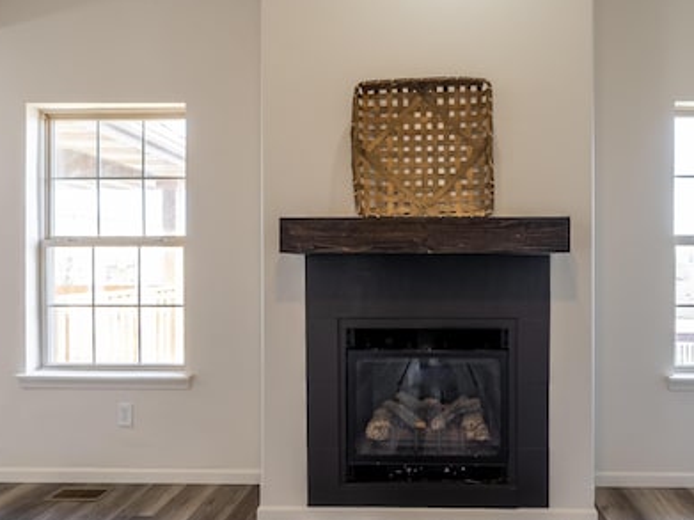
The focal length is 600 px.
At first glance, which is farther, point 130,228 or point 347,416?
point 130,228

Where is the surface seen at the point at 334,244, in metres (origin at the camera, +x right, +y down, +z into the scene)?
(-0.04, -0.07, 2.53)

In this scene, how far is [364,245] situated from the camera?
8.22ft

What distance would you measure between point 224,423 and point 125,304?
0.87m

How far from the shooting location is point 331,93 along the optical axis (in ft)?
8.93

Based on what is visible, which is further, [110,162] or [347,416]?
[110,162]

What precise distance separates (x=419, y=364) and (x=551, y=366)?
0.60 m

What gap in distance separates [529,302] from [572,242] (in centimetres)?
33

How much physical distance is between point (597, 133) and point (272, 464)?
2278 mm

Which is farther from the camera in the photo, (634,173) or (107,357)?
(107,357)

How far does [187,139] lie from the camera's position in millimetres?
3307

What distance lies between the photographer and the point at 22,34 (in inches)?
136

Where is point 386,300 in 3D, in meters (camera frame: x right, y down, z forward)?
(0.18, 0.18, 2.71)

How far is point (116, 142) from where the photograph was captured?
139 inches

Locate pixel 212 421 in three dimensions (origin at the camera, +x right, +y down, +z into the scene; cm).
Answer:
(-70, 86, 332)

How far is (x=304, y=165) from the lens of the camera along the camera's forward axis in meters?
2.75

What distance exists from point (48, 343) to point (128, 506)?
1.07 m

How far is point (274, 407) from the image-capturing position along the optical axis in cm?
278

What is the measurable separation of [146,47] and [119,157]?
0.62 meters

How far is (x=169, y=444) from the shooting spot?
336 cm

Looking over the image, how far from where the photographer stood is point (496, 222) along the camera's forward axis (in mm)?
2416
